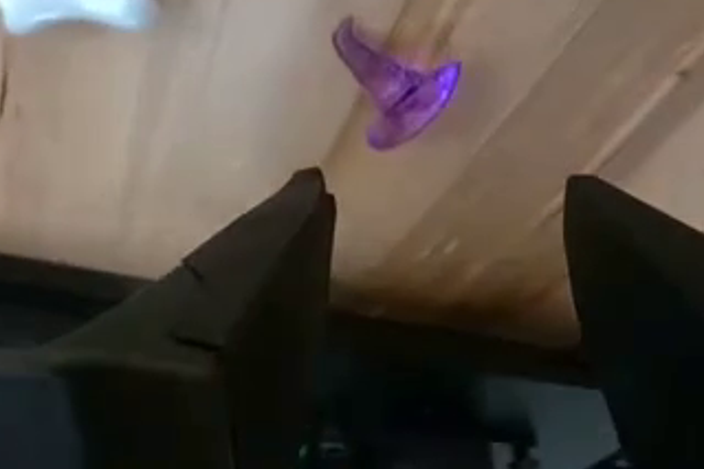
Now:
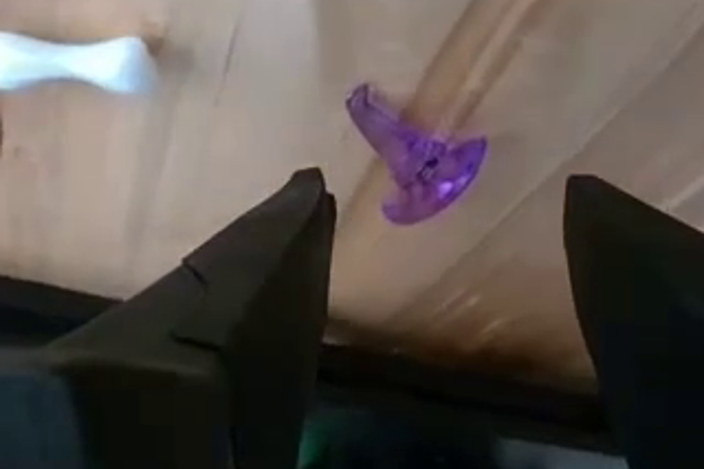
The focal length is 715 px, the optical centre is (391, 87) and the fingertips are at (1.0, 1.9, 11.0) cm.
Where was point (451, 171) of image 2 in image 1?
[429, 97]
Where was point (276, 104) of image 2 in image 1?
[268, 41]
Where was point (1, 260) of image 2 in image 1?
out of view
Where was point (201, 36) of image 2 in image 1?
out of view
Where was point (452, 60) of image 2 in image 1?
out of view
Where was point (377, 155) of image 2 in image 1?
[361, 87]
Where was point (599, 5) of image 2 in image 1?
out of view
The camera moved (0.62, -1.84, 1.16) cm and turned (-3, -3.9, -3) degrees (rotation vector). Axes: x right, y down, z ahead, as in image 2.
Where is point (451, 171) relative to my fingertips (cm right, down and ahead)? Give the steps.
Same point in image 1: (429, 97)
Lens distortion: small
Without the rotation = (429, 97) rotated by (3, 3.9, 3) degrees = (478, 63)
Shift in y = 63 - 171 = -108 px
Pixels from centre = 63 - 87 = -24 px
Depth = (focal length * move down - pixels from centre * move ahead) / shift = (715 * (-1.84) - (-24) * 1.16) / (-108) = (-1315.6 - (-27.84)) / (-108) = -1287.76 / (-108) = 11.9 cm
Right of the camera = (x - centre x) * depth / focal length = (451 - 391) * 11.9 / 715 = 1.0 cm
Down from the camera = (y - centre y) * depth / focal length = (171 - 87) * 11.9 / 715 = 1.4 cm
From the fingertips = (right, down, depth) - fingertips = (1.0, 1.4, 11.9) - (1.0, 1.9, 11.0) = (0.0, -0.5, 0.9) cm
If I closed now, would that point be between the fingertips? maybe
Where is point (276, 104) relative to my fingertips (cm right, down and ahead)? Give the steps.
Same point in image 1: (268, 41)
Lens distortion: small
Without the rotation = (268, 41) rotated by (3, 3.9, 3) degrees = (321, -1)
Shift in y = -1 - 104 = -105 px
Pixels from centre = -1 - 87 = -88 px
Depth = (focal length * move down - pixels from centre * move ahead) / shift = (715 * (-1.84) - (-88) * 1.16) / (-105) = (-1315.6 - (-102.08)) / (-105) = -1213.52 / (-105) = 11.6 cm
Right of the camera = (x - centre x) * depth / focal length = (276 - 391) * 11.6 / 715 = -1.9 cm
Down from the camera = (y - centre y) * depth / focal length = (104 - 87) * 11.6 / 715 = 0.3 cm
From the fingertips = (right, down, depth) - fingertips = (-1.9, 0.3, 11.6) - (1.0, 1.9, 11.0) = (-2.9, -1.6, 0.6) cm
If I closed now, would that point be between the fingertips? maybe
